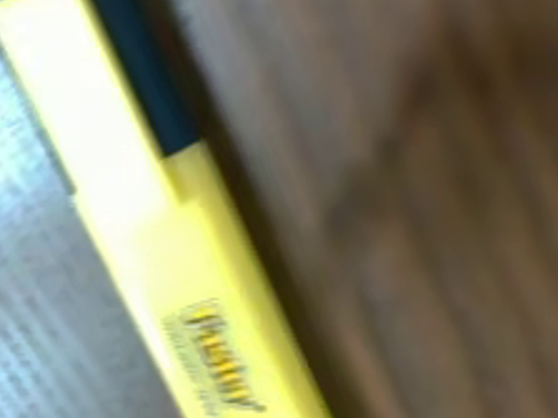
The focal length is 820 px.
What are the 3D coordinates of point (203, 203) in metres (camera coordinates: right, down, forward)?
(-0.013, -0.001, 0.145)

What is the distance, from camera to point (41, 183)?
6.38 inches

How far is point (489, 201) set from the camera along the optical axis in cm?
15.2

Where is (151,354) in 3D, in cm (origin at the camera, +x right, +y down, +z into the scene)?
(-2.4, 2.8, 15.7)

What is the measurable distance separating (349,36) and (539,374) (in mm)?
78

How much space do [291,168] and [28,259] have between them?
0.056 m

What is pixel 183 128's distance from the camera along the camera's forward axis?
0.144 m

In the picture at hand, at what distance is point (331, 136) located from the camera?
0.500ft

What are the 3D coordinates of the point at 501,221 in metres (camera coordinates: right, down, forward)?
(0.043, 0.002, 0.153)

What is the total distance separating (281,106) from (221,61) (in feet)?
0.044

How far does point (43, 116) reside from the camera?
142 millimetres

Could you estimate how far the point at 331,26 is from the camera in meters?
0.147

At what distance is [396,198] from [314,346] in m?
0.035

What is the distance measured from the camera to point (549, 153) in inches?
5.83

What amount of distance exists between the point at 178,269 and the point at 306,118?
3.6cm

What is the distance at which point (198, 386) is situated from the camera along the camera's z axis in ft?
0.507

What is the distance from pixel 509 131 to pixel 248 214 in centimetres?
5.2

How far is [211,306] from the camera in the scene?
149 mm
